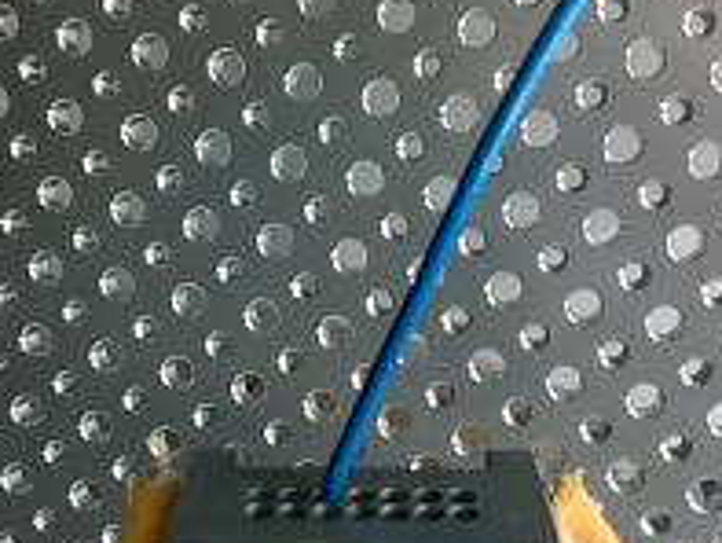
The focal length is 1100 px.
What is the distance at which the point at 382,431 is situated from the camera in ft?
0.941

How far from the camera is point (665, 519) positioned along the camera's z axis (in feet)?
0.914

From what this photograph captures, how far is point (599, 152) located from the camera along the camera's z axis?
10.68 inches

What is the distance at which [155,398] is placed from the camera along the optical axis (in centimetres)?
29.4

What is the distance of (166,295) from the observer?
291 millimetres

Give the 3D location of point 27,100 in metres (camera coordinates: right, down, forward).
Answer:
(-0.087, -0.044, 0.290)

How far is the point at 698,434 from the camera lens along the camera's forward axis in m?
0.275

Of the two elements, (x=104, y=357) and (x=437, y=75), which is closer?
(x=437, y=75)

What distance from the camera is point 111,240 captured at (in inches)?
11.46

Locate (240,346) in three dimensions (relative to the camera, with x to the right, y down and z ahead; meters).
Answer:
(-0.032, 0.020, 0.289)

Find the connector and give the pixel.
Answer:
(361, 526)

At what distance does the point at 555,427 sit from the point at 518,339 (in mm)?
25

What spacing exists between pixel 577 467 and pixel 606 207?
6.6 centimetres

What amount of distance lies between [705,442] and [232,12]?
159 mm

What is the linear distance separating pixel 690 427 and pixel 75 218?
167mm

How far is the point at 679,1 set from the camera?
0.870ft

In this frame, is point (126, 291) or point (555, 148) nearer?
point (555, 148)

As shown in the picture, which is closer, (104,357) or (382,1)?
(382,1)
